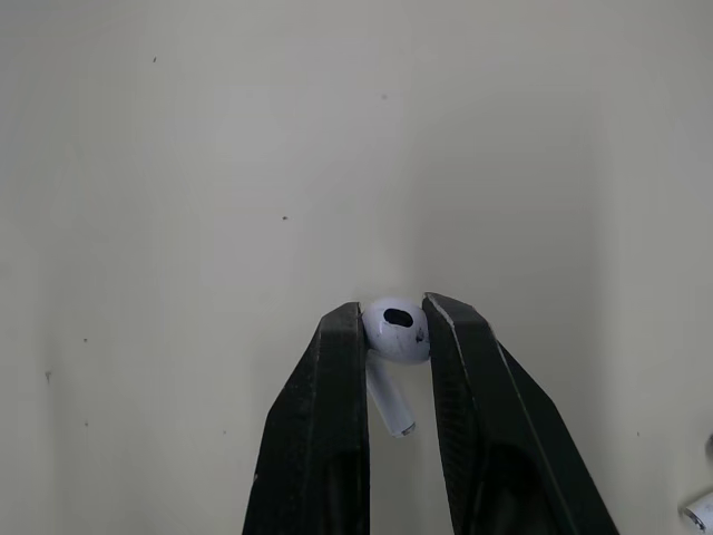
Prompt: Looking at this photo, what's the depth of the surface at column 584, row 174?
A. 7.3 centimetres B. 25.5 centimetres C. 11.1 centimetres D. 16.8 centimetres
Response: C

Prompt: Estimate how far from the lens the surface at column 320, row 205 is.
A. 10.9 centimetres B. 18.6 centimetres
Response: A

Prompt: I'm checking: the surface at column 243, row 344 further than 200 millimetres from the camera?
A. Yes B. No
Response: B

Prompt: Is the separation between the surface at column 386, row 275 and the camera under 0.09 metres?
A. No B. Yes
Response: A

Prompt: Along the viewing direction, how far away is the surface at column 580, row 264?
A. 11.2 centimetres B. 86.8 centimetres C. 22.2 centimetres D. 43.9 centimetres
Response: A

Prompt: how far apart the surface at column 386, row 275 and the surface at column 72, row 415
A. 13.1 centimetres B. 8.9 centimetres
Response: B

